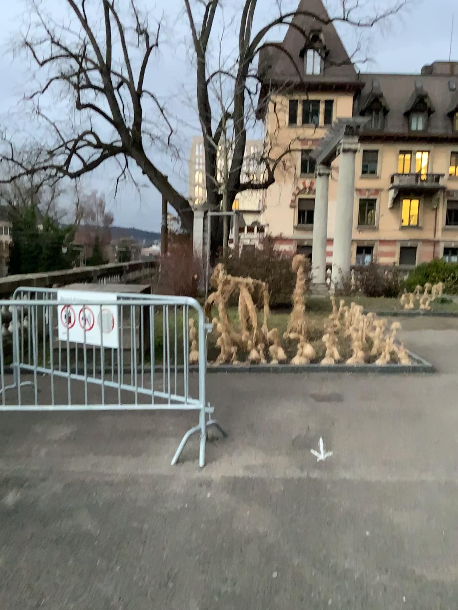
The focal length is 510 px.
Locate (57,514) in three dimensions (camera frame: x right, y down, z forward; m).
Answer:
(-0.96, 1.22, 2.86)

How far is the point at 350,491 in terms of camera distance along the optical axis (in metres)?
3.06

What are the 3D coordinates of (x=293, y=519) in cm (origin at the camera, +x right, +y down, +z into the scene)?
(35, 120, 274)

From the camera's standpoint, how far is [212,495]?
3035 millimetres

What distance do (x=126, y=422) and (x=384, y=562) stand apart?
2532mm

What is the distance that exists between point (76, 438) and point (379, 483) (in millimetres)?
2275

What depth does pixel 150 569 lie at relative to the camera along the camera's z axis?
2.34 m

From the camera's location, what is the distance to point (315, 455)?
3.59 metres

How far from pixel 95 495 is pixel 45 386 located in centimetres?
160

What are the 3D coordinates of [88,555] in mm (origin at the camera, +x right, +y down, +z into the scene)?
(-681, 1253, 2469)

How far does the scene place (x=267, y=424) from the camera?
4.28 metres

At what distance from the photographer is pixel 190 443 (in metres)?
3.78

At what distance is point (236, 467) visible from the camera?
3.44 metres

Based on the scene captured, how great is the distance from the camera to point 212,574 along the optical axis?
2.29 metres

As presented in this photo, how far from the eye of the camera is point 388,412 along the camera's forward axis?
4.52 meters
